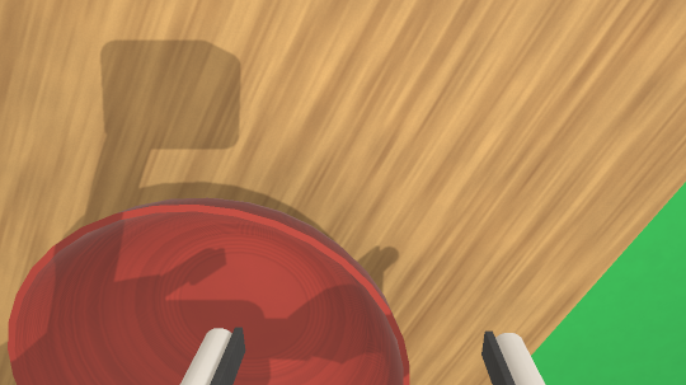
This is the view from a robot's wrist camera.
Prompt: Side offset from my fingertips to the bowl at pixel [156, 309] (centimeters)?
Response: 11.9cm left.

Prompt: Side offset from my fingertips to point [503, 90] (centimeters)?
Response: 6.8cm right.

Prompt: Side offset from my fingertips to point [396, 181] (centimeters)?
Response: 1.7cm right.

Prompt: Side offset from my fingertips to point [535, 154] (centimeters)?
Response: 8.8cm right.

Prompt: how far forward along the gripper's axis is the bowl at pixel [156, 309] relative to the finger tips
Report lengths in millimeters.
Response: Roughly 81mm.

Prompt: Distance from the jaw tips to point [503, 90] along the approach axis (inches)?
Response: Roughly 3.7in.

